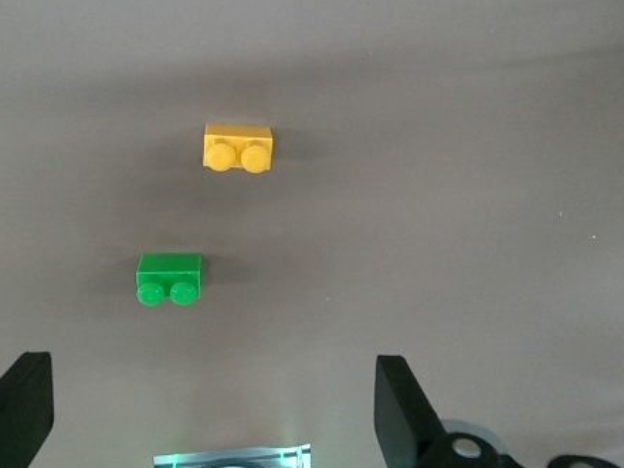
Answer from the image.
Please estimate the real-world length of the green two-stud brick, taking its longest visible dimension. 63 mm
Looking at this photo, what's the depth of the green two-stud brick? 546 mm
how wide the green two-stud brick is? 44 mm
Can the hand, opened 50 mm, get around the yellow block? no
